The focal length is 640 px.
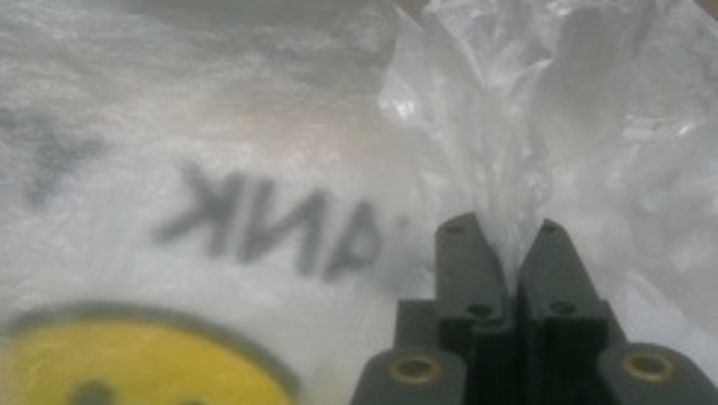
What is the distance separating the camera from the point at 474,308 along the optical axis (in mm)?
85

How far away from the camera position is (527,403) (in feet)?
0.26

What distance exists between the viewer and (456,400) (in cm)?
6.7

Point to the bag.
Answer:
(258, 90)

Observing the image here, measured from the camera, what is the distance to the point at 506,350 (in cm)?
8.1
